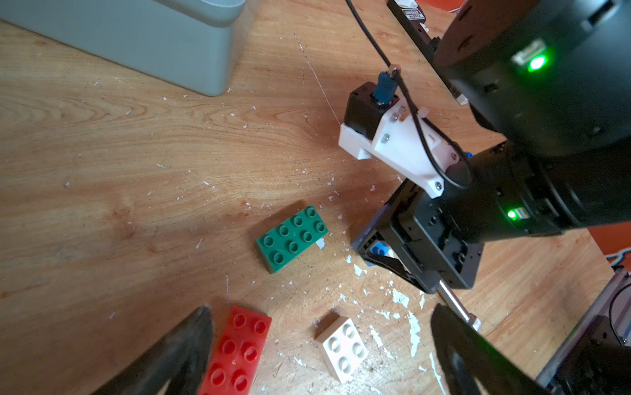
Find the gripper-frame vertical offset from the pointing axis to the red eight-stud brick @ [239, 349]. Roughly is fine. Down: 0.08 metres.
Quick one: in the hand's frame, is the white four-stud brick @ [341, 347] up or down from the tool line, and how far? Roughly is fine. Down: 0.10 metres.
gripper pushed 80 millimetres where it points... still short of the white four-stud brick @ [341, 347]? No.
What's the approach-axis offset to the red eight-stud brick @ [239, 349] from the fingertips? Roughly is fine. Around 0.03 metres.
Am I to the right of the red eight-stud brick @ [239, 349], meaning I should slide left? Yes.
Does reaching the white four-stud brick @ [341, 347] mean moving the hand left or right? Right.
